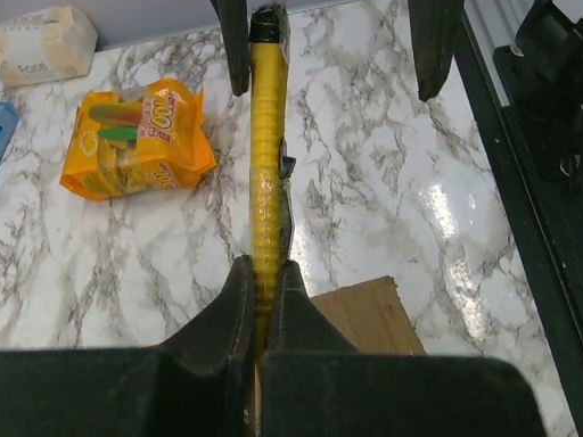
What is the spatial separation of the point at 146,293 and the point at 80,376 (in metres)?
0.510

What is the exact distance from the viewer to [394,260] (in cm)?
48.5

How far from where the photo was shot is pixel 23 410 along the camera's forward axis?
0.031 m

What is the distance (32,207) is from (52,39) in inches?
9.71

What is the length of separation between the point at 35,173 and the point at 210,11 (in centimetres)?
36.8

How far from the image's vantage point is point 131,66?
2.228 ft

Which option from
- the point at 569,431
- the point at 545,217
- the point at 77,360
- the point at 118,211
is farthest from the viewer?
the point at 118,211

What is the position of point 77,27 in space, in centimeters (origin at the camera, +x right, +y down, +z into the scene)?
(-32.6, -29.1, 67.1)

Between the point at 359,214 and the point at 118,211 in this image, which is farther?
the point at 118,211

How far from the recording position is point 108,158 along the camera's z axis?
1.686 feet

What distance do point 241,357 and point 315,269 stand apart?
16.71 inches

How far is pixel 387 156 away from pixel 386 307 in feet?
0.951

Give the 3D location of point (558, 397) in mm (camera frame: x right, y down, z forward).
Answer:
(245, 164, 406)

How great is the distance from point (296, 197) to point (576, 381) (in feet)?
1.108

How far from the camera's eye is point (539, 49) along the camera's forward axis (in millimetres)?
435

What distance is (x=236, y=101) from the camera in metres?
0.615

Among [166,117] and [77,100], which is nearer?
[166,117]

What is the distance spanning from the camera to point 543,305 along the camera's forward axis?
17.57 inches

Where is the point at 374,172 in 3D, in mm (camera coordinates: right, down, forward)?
(99, -55, 534)

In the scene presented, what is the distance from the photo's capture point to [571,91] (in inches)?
17.90

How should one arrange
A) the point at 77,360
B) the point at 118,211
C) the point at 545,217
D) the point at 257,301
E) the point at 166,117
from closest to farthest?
the point at 77,360 → the point at 257,301 → the point at 545,217 → the point at 166,117 → the point at 118,211

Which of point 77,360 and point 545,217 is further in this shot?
point 545,217

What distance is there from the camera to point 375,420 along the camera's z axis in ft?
0.101
